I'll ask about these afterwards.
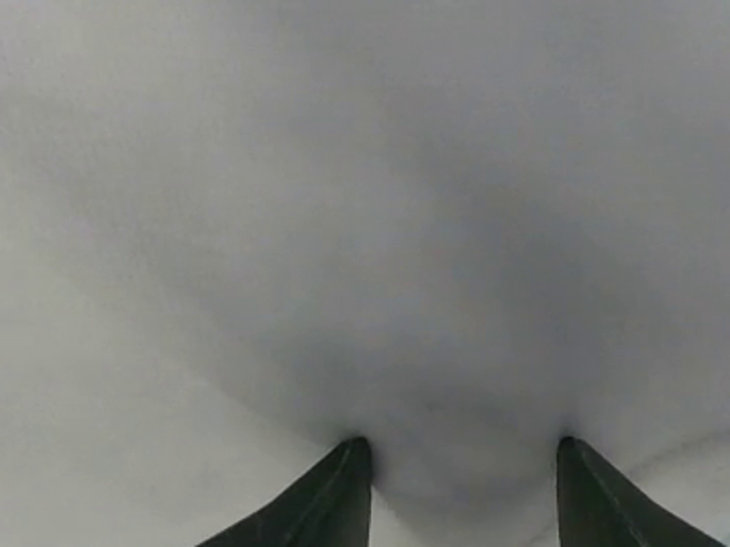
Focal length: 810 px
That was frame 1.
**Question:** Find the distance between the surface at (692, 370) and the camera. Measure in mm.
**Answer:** 136mm.

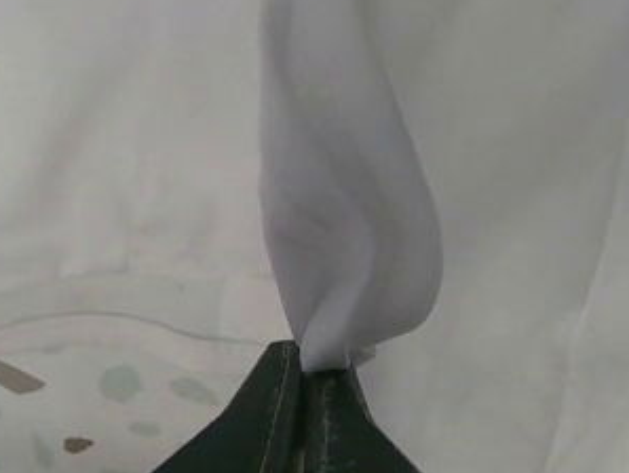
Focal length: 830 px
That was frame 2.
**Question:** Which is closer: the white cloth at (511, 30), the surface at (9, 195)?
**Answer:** The white cloth at (511, 30).

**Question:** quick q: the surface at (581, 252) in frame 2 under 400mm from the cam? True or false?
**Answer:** True.

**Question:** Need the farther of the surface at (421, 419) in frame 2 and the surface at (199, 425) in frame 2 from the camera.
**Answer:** The surface at (199, 425) in frame 2.

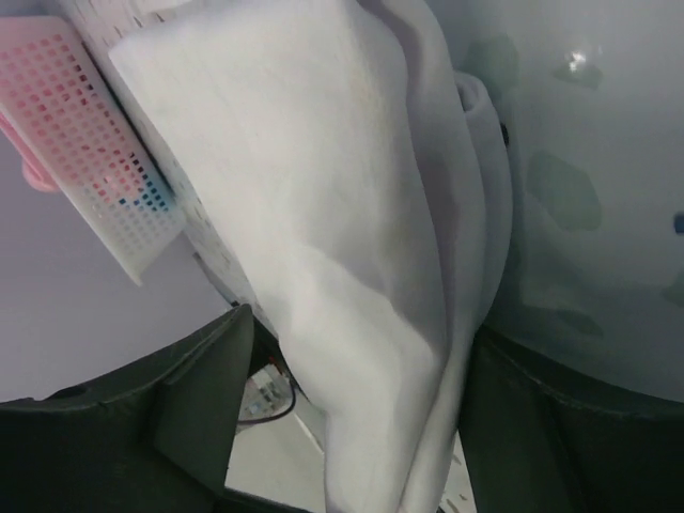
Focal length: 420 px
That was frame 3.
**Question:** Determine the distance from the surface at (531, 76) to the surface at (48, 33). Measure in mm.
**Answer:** 512mm.

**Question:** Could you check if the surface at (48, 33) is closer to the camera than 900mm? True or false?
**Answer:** True.

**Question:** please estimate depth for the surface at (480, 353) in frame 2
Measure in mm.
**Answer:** 223mm.

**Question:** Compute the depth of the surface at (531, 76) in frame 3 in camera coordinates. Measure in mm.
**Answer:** 75mm.

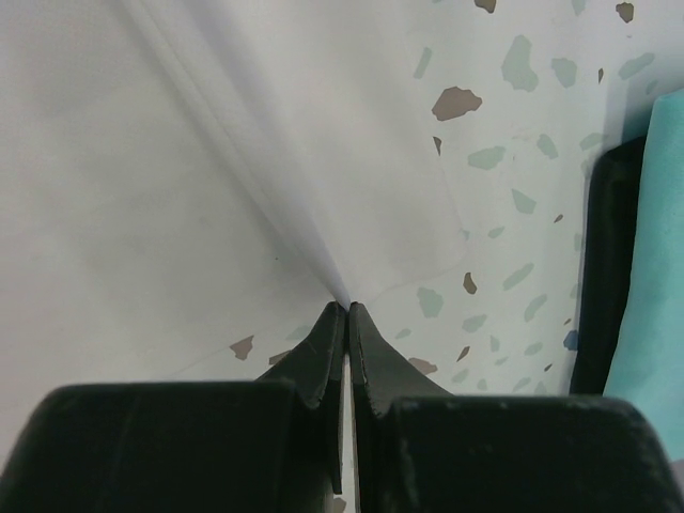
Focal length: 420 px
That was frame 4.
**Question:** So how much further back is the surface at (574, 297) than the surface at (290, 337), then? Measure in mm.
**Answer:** 46mm.

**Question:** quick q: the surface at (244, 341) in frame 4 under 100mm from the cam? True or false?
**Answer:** False.

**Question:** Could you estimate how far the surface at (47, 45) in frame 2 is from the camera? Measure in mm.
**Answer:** 217mm.

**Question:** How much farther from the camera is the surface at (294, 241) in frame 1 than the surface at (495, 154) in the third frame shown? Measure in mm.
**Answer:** 36mm.

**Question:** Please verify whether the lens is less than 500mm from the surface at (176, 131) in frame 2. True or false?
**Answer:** True.

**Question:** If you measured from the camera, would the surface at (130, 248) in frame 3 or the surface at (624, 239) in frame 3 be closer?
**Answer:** The surface at (624, 239) in frame 3.

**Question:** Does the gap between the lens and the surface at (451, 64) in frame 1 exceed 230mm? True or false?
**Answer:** False.

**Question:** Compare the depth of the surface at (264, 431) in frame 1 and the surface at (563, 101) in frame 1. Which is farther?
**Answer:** The surface at (264, 431) in frame 1.

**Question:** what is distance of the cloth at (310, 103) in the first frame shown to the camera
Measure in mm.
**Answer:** 113mm.

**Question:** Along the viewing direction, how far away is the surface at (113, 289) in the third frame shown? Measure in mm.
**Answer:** 779mm.

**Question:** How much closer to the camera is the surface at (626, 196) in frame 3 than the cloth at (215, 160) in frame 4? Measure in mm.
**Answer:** 72mm.

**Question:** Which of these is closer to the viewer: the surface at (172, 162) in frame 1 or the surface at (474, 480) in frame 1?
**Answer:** The surface at (172, 162) in frame 1.

